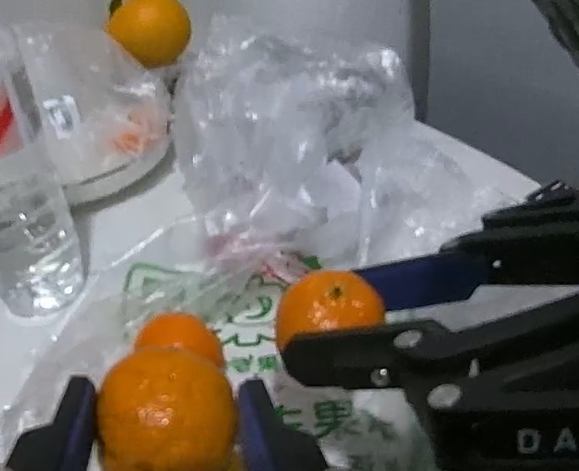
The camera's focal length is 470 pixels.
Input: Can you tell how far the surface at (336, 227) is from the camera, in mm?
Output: 258 millimeters
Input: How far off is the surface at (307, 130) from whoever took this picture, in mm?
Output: 270 millimeters
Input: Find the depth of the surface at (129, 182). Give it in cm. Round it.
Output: 36 centimeters
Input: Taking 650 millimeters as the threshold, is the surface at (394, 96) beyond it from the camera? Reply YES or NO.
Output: NO
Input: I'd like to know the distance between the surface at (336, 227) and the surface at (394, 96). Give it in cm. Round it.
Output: 9 centimeters
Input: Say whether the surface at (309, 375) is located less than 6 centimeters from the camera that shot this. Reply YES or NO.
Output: NO
